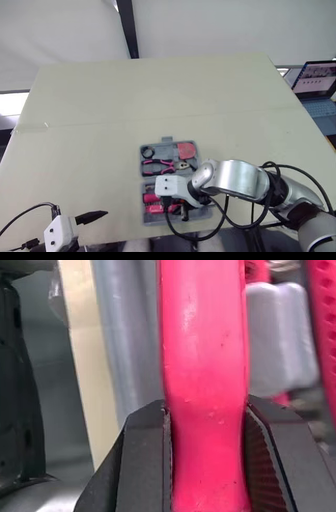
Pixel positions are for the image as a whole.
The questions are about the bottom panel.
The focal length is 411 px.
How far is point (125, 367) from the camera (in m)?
0.13
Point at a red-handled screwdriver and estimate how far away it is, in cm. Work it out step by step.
Location: (199, 330)
Opposite edges: (164, 382), (247, 378)
Size in the image = sqrt((247 - 164)**2 + (382 - 378)**2) = 83 px
Actual size ~ 1.8 cm
Distance from the camera = focal length * actual size / size in the image = 411 * 1.8 / 83 = 8.9 cm
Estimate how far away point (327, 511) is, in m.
0.06
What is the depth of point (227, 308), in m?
0.09
